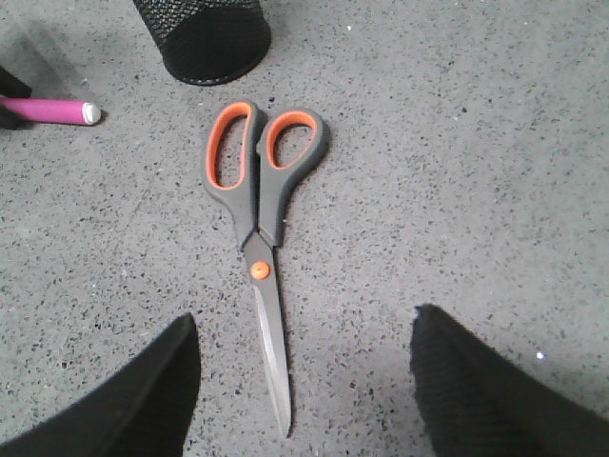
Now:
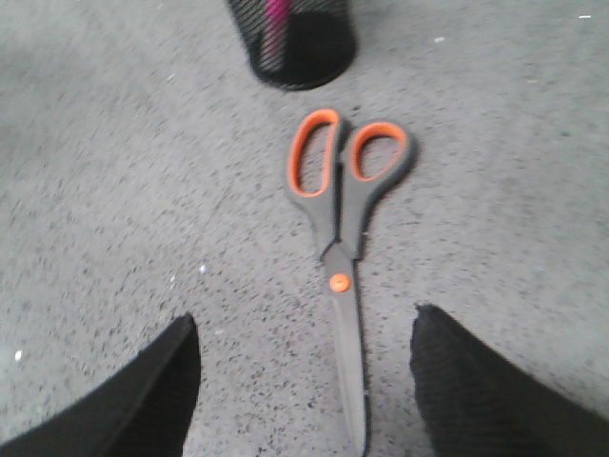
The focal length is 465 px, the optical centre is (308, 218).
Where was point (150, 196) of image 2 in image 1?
[68, 203]
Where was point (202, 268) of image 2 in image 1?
[124, 272]
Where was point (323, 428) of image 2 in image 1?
[250, 412]
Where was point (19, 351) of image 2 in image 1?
out of view
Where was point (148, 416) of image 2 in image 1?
on the gripper
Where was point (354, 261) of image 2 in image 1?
[274, 248]
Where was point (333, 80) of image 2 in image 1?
[248, 73]
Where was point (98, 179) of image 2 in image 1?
[13, 191]
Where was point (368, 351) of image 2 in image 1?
[291, 332]
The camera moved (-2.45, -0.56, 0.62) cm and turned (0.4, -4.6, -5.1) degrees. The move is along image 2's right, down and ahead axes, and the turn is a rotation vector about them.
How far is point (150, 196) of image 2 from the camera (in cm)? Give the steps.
Same point in image 1: (68, 203)
Lens distortion: small
Without the rotation = (68, 203) rotated by (-0.4, 4.6, 5.1) degrees = (116, 188)
Shift in x = 116 − 150 = -34 px
Pixels from centre = 116 − 308 = -192 px
Depth = (focal length × move right − pixels from centre × move ahead) ÷ shift = (465 × (-2.45) − (-192) × 0.62) ÷ (-34) = (-1139.25 − (-119.04)) ÷ (-34) = -1020.21 ÷ (-34) = 30.0 cm
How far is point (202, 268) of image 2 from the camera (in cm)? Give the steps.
Same point in image 1: (124, 272)
Lens distortion: small
Without the rotation = (124, 272) rotated by (-0.4, 4.6, 5.1) degrees = (162, 259)
Shift in x = 162 − 202 = -40 px
Pixels from centre = 162 − 308 = -146 px
Depth = (focal length × move right − pixels from centre × move ahead) ÷ shift = (465 × (-2.45) − (-146) × 0.62) ÷ (-40) = (-1139.25 − (-90.52)) ÷ (-40) = -1048.73 ÷ (-40) = 26.2 cm
